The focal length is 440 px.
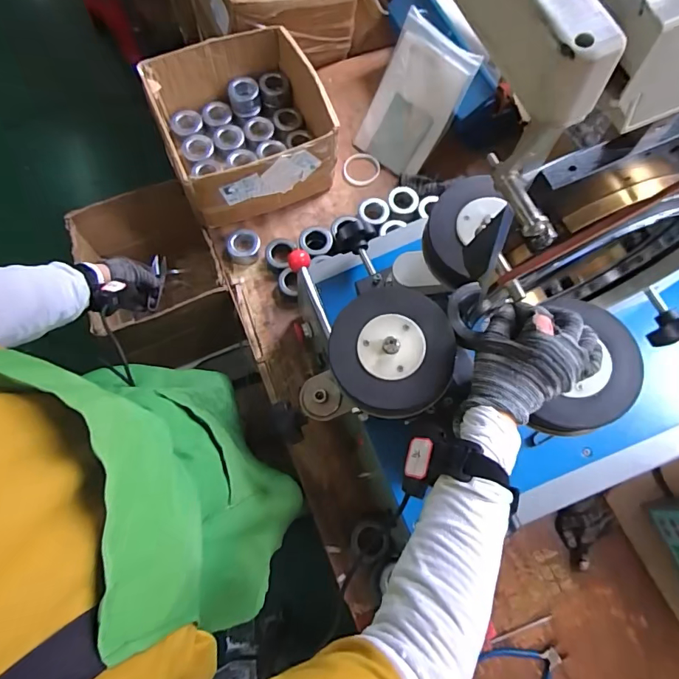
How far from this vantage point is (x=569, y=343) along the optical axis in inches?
15.53

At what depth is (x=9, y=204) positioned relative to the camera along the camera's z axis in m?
2.23

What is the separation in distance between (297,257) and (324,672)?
0.47m

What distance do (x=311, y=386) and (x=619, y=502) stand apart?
634mm

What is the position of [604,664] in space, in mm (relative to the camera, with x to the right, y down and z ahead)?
(449, 551, 749)

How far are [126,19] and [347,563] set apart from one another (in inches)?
87.34

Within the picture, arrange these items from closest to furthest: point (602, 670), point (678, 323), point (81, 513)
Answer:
1. point (81, 513)
2. point (678, 323)
3. point (602, 670)

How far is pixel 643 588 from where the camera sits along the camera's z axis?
30.36 inches

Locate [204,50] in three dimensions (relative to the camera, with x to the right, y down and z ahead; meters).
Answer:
(-0.282, -0.603, 0.922)

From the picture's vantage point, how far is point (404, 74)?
95.2 centimetres

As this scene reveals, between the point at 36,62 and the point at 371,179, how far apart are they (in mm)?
1879

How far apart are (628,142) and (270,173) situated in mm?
668

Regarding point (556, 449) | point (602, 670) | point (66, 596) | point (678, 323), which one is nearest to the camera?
point (66, 596)

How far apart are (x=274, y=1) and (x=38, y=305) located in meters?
0.83

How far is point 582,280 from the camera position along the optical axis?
555 millimetres

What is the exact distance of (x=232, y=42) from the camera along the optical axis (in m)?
0.93

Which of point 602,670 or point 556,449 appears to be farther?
point 602,670

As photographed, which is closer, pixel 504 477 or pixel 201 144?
pixel 504 477

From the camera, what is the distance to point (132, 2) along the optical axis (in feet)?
5.83

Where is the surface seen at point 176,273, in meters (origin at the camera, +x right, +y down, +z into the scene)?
(-0.454, -0.184, 1.232)

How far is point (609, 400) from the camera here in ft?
1.40

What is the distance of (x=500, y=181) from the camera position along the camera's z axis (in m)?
0.26

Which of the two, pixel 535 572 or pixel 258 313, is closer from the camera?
pixel 535 572
